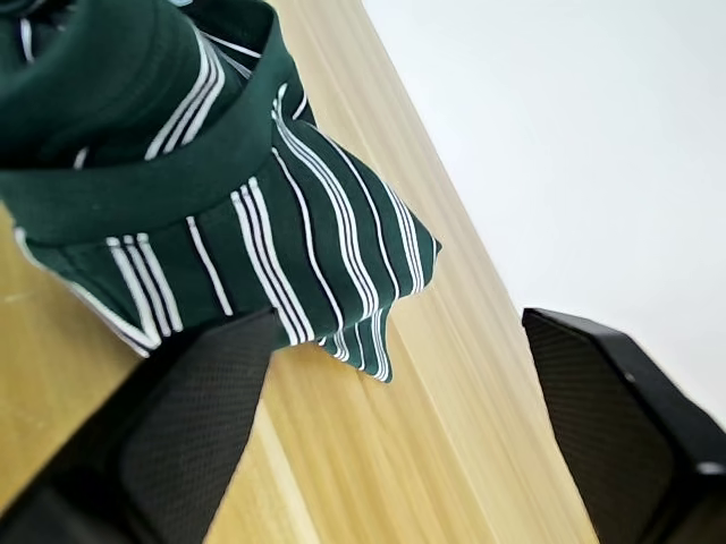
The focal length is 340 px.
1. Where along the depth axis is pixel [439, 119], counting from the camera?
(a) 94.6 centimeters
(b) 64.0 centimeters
b
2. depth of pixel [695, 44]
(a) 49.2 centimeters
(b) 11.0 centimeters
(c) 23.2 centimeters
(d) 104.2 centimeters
a
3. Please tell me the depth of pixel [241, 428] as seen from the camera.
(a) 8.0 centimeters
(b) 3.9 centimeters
a
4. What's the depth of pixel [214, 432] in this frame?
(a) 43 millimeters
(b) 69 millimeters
b
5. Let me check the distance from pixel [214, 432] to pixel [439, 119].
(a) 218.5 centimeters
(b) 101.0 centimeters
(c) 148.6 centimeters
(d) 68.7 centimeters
d
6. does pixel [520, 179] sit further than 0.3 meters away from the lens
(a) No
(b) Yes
b
